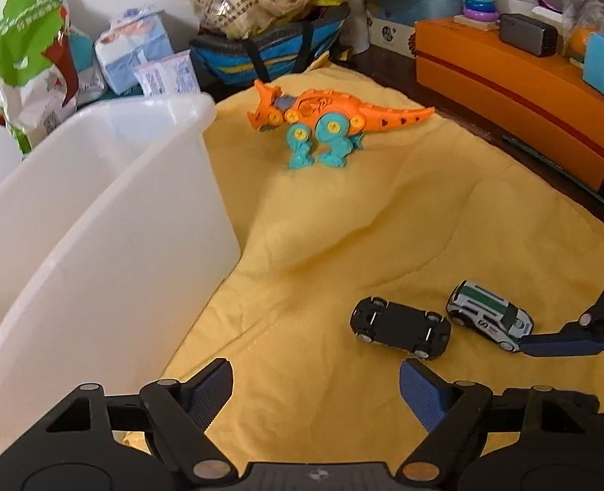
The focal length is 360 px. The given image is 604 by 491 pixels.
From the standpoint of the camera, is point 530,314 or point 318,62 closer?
point 530,314

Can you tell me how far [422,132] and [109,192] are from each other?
0.312 meters

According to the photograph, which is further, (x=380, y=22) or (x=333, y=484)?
(x=380, y=22)

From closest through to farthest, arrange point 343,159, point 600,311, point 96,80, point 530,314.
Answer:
point 600,311 → point 530,314 → point 343,159 → point 96,80

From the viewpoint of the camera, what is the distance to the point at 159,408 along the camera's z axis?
78 millimetres

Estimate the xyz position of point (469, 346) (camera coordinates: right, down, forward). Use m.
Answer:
(0.110, 0.064, 0.206)

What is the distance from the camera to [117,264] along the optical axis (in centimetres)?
17.4

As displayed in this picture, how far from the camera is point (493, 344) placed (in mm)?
202

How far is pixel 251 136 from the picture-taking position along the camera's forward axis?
40.4cm

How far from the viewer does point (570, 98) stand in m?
0.263

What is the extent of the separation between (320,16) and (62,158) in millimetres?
403

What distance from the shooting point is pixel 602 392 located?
6.11 inches

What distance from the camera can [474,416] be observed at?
0.071 m

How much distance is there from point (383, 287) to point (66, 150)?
29.5 centimetres

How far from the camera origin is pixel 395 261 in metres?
0.258

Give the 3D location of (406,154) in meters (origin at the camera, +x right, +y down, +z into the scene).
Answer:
(0.102, -0.092, 0.333)

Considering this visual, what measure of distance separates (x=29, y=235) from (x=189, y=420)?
0.905 feet

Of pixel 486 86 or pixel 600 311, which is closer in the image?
pixel 600 311

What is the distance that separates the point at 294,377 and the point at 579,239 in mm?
256

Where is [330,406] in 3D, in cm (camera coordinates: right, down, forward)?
(1.7, 9.8, 19.9)

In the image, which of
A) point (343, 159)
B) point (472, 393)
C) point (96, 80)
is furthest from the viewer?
point (96, 80)

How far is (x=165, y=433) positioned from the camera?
0.224 ft

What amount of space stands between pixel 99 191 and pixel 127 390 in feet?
0.640
